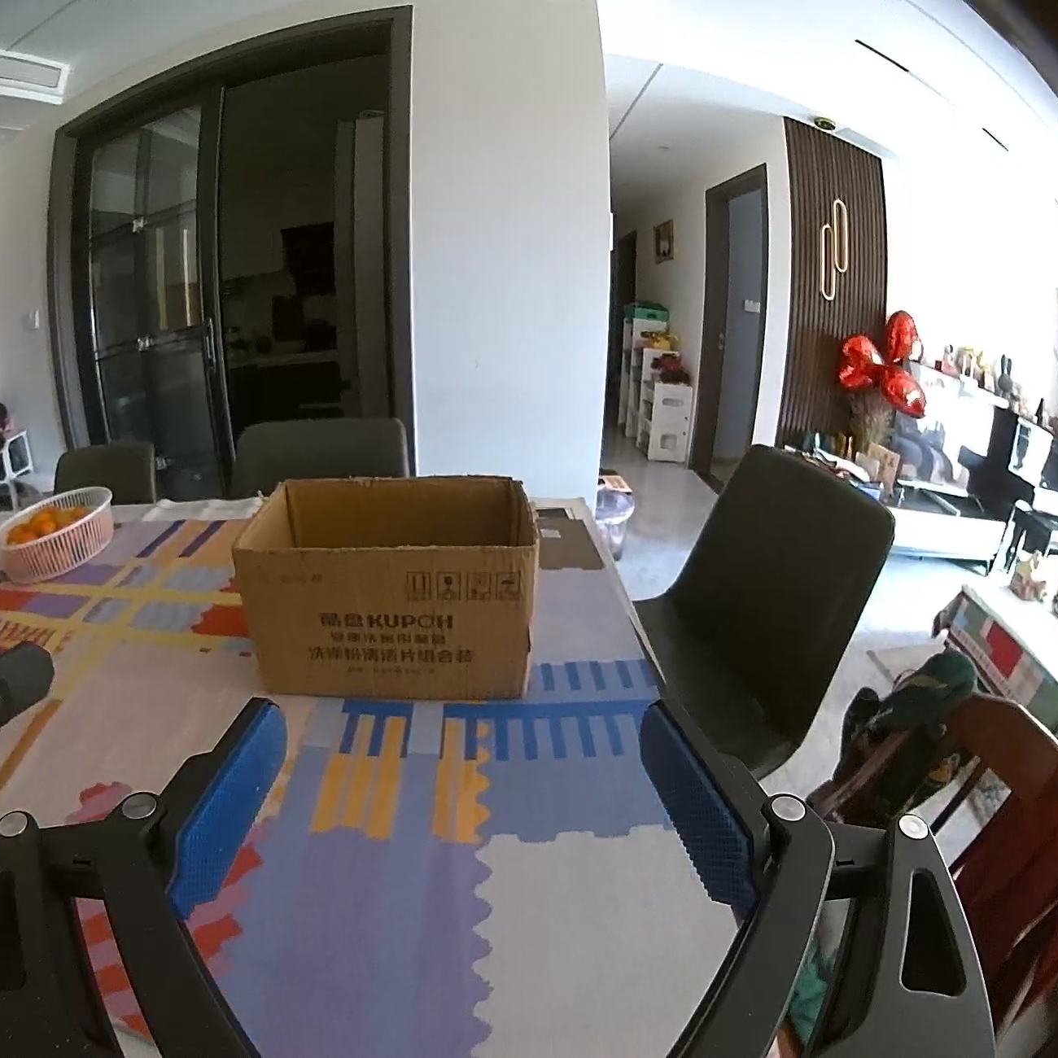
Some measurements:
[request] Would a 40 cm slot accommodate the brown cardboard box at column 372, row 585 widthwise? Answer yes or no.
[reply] Yes
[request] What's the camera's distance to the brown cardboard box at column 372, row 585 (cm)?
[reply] 36.1 cm
